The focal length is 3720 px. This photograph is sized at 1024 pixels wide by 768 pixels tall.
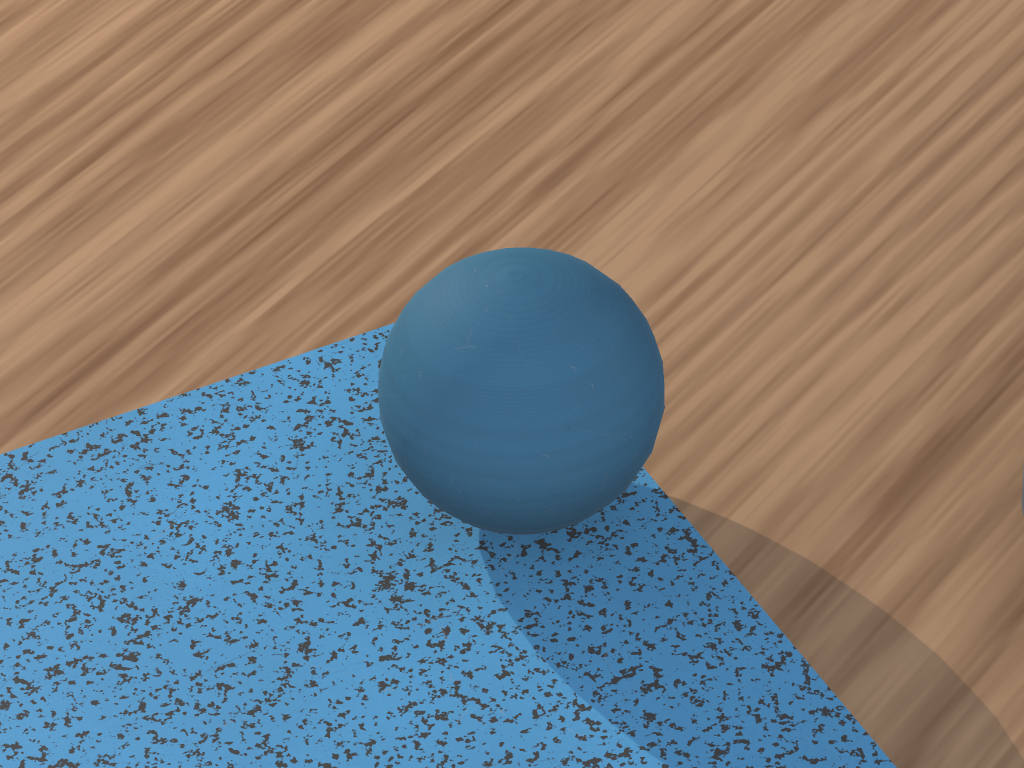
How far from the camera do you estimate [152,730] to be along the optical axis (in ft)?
2.312

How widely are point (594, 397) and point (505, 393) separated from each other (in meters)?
0.017

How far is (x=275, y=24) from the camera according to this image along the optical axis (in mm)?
896

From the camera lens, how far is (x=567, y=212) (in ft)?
2.726

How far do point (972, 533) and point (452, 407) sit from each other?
11.0cm

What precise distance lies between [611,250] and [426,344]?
4.43 inches

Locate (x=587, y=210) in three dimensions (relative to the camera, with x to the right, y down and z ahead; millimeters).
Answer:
(17, -39, 831)

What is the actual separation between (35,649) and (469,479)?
9.1 cm

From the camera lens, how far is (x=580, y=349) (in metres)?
0.710

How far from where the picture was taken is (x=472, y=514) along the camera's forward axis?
724 mm

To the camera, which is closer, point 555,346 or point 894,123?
point 555,346

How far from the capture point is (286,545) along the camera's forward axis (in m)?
0.745

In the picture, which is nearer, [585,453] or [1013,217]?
[585,453]

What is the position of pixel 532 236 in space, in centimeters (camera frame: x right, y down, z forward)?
(0.5, -3.3, 82.4)

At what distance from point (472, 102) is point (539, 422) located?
175 millimetres

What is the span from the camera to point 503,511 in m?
0.720

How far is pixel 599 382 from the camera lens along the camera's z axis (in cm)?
71.1

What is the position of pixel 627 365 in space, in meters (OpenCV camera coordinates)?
(0.022, -0.004, 0.716)

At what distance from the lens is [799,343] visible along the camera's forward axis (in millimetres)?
790

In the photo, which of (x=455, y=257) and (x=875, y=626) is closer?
(x=875, y=626)

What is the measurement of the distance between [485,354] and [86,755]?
0.107 m
